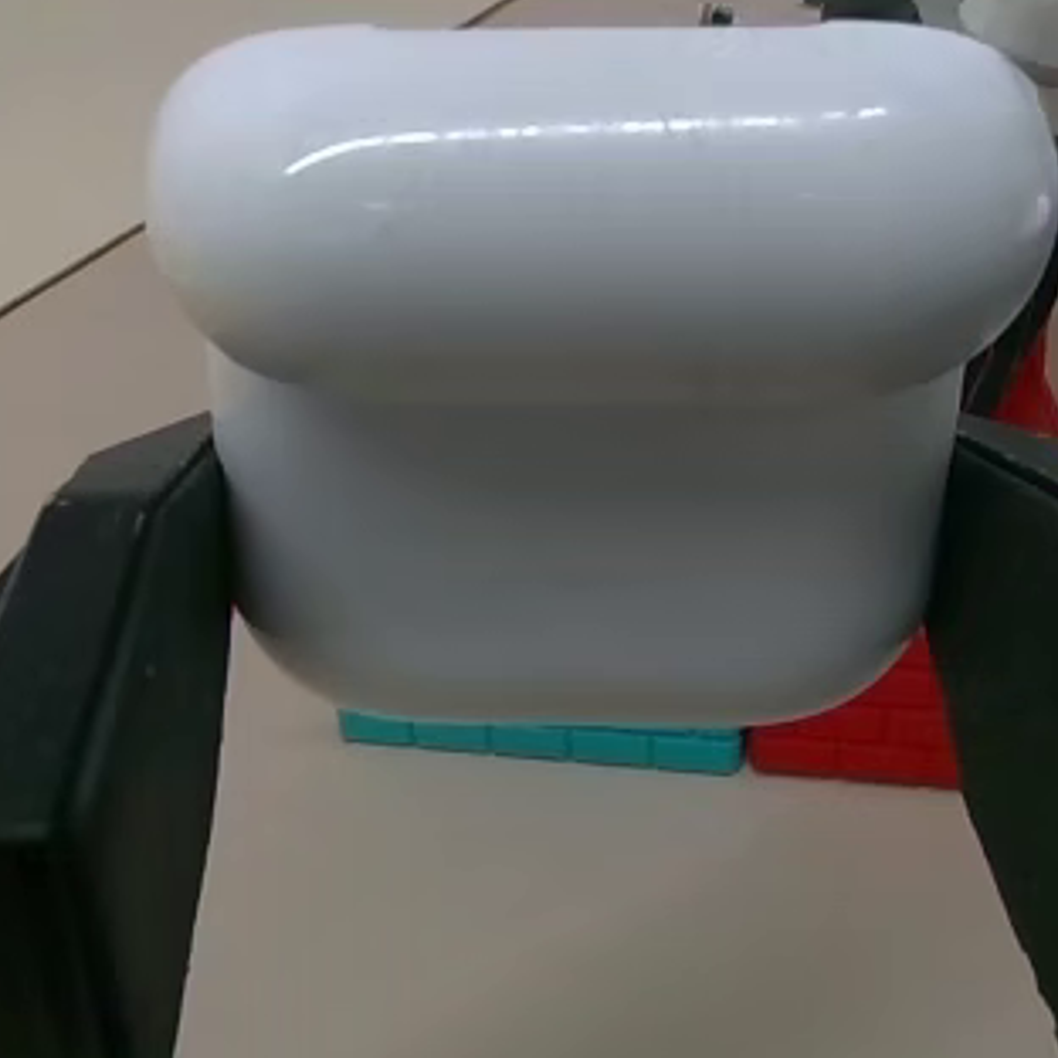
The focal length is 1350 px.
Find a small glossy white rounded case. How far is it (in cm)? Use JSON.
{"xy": [595, 323], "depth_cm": 7.6}
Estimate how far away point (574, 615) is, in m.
0.09
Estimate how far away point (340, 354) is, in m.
0.08
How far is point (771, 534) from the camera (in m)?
0.09
